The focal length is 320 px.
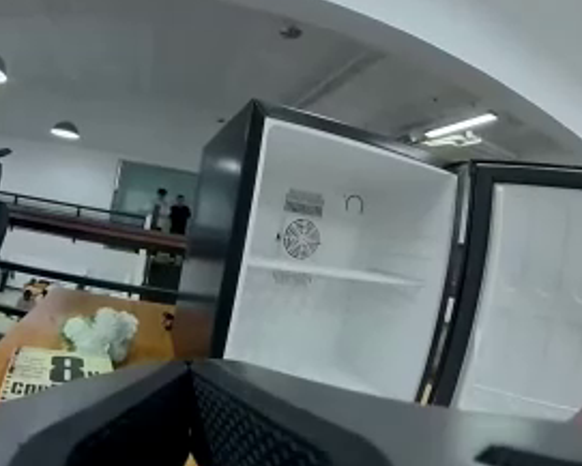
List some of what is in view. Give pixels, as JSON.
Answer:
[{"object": "open fridge", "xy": [348, 278]}]

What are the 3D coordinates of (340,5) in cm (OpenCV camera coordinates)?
(28.8, -104.6, 135.6)

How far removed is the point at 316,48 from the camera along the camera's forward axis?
3.042 m

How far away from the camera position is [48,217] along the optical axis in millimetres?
958

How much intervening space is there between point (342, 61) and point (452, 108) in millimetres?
1726

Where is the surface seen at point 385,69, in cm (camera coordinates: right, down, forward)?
(108.4, -170.5, 332.9)

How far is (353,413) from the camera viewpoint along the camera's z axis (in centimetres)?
7.8

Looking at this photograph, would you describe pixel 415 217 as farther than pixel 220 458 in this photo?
Yes

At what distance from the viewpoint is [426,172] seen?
560mm

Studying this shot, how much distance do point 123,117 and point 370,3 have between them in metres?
4.408

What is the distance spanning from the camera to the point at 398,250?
0.674 metres

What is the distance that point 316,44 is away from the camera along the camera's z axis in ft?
9.748

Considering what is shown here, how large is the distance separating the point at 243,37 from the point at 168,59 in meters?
0.957

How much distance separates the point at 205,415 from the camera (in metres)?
0.097

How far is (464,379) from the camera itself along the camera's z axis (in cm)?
52.6

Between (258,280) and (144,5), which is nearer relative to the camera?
(258,280)

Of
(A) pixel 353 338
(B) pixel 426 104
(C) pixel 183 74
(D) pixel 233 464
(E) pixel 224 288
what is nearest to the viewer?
(D) pixel 233 464
